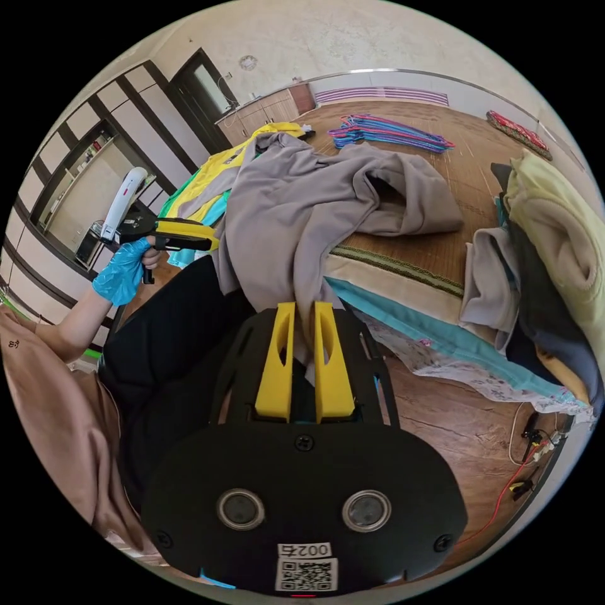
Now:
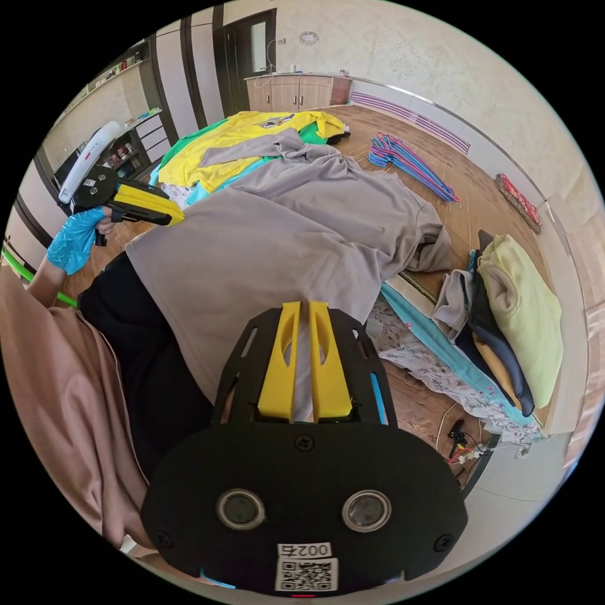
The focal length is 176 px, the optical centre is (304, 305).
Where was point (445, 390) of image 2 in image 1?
[508, 400]
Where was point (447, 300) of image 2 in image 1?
[479, 288]
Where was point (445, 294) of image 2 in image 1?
[474, 277]
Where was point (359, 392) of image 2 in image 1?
on the gripper
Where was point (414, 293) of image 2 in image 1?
[421, 292]
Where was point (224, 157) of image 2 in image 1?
[193, 210]
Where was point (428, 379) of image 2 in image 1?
[486, 390]
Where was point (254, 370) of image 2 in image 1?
on the gripper
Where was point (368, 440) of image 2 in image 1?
on the gripper
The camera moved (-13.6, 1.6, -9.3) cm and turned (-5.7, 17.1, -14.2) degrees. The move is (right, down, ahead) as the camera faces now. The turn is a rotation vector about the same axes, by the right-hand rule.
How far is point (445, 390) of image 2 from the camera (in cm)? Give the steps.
Match in image 1: (508, 400)
Lens distortion: too large to triangulate
Depth by eye: about 43.7 cm
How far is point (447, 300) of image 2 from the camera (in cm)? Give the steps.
Match in image 1: (479, 288)
Lens distortion: too large to triangulate
Depth by eye: about 27.7 cm
